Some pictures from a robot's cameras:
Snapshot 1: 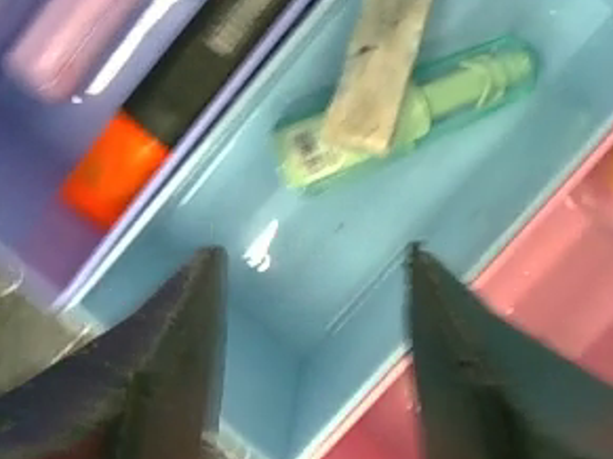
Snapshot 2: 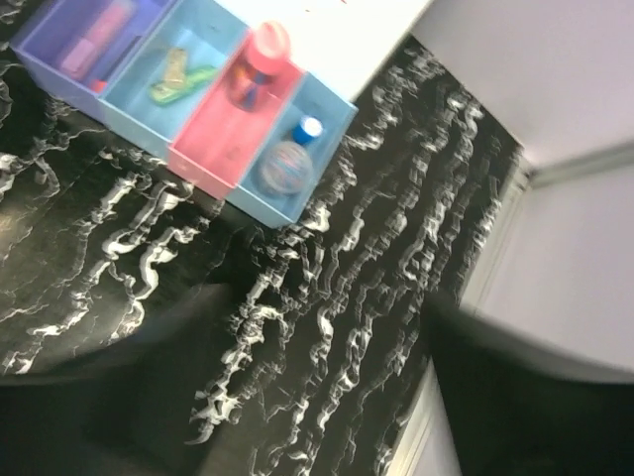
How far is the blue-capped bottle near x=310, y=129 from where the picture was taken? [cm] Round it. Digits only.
45
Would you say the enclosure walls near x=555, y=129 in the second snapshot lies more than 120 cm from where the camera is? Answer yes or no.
No
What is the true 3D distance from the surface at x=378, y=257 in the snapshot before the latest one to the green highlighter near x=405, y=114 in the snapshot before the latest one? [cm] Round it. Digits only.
5
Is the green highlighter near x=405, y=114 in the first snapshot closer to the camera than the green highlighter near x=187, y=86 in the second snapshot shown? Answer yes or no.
Yes
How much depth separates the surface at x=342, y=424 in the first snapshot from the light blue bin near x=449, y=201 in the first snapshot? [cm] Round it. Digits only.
5
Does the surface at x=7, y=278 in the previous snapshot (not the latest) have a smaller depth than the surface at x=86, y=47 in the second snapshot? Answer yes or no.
Yes
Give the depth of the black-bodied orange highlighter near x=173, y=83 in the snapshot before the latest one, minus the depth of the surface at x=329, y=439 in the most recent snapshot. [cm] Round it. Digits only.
-24
